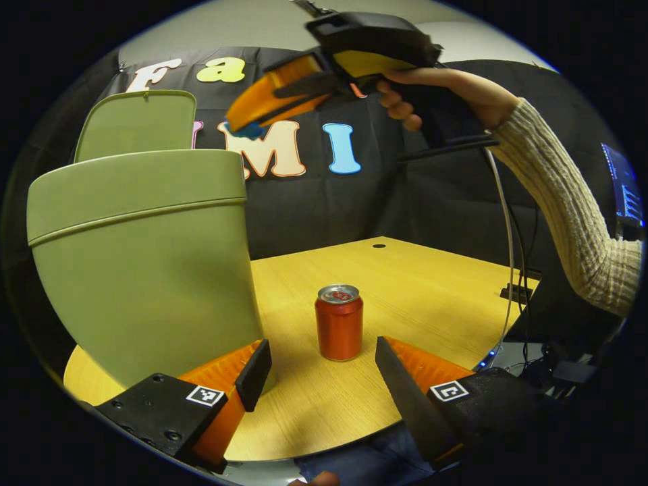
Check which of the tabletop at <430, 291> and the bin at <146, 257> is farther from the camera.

tabletop

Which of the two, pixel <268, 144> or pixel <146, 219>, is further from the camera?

pixel <268, 144>

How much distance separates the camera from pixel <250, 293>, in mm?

165

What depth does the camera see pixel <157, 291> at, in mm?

109

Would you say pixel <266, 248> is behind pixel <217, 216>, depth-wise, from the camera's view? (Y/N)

Y.

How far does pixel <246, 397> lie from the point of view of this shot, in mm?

73

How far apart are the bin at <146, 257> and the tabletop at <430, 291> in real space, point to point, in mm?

487

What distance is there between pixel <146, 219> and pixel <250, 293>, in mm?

105

